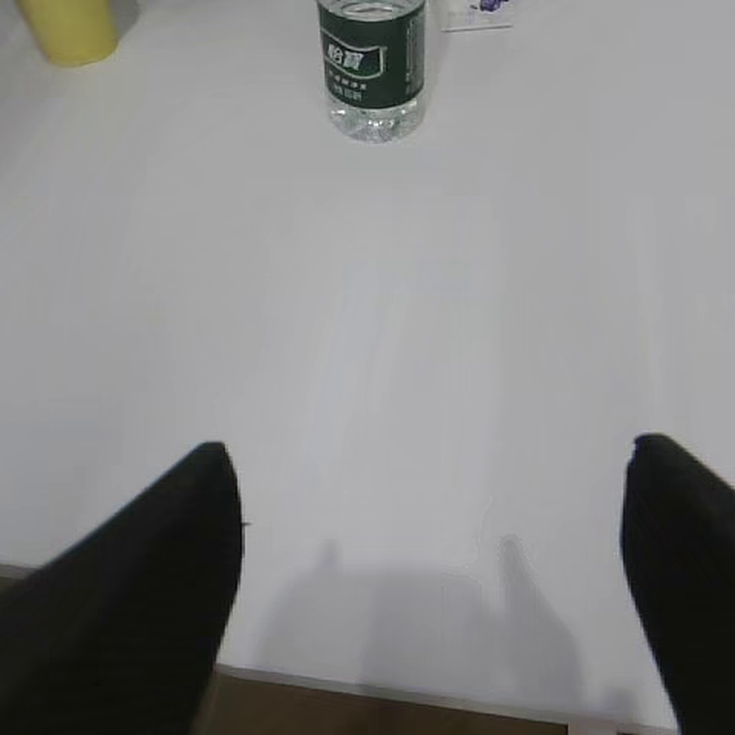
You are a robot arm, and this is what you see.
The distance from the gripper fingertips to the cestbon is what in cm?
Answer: 31.9 centimetres
